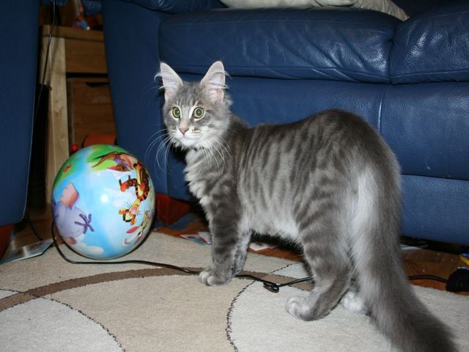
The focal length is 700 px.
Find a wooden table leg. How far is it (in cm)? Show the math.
Position in the image: (55, 110)
Edge pixels: (49, 201), (55, 38)
Apparent size = sqrt((55 - 49)**2 + (201 - 38)**2) = 163 px
Actual size ~ 48.0 cm
Depth = focal length * actual size / apparent size = 700 * 48.0 / 163 = 206.1 cm
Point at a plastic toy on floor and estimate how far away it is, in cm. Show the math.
Position in the image: (102, 202)
Edge pixels: (101, 144), (104, 257)
Apparent size = sqrt((104 - 101)**2 + (257 - 144)**2) = 113 px
Actual size ~ 24.1 cm
Depth = focal length * actual size / apparent size = 700 * 24.1 / 113 = 149.3 cm
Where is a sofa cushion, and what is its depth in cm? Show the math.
Position in the image: (282, 44)
Edge pixels: (161, 39), (390, 46)
Apparent size = sqrt((390 - 161)**2 + (46 - 39)**2) = 229 px
Actual size ~ 51.3 cm
Depth = focal length * actual size / apparent size = 700 * 51.3 / 229 = 156.8 cm
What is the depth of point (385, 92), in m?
1.492
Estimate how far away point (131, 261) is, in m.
1.558
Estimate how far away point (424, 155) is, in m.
1.452
